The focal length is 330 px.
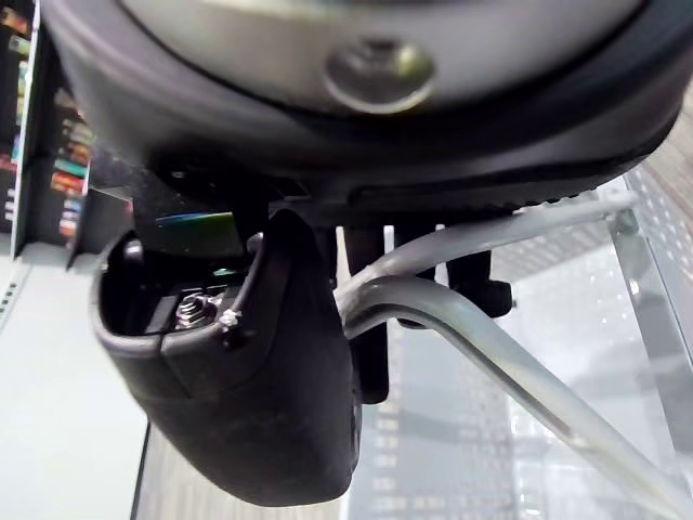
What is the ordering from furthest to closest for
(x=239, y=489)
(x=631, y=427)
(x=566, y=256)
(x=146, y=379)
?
(x=566, y=256) > (x=631, y=427) > (x=239, y=489) > (x=146, y=379)

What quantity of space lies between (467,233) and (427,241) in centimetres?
1.2

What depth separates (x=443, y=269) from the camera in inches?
5.10

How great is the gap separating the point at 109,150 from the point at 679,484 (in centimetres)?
17.2

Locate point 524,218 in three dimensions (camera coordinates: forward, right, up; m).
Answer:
(0.097, 0.051, 0.014)

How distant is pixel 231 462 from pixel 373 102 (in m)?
0.07

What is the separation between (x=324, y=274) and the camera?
0.07 metres

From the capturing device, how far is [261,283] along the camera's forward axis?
2.07 inches

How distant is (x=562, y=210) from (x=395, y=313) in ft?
0.26

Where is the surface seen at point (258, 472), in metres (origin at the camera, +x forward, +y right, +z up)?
(0.066, -0.019, -0.042)

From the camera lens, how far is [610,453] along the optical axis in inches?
3.49

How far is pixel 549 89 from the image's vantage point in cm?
4.7

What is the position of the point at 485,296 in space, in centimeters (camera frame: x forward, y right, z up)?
(12.7, 5.1, -1.2)

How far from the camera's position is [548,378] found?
0.09m

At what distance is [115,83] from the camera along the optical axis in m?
0.04

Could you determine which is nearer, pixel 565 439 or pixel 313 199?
pixel 313 199

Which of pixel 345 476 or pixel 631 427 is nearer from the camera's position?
pixel 345 476

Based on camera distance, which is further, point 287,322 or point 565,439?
point 565,439

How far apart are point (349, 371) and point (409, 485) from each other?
0.791 ft

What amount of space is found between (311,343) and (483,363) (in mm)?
52

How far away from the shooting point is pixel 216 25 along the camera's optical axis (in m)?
0.04

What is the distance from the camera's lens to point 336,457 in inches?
3.01

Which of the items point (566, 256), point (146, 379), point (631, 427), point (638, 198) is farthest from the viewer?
point (566, 256)
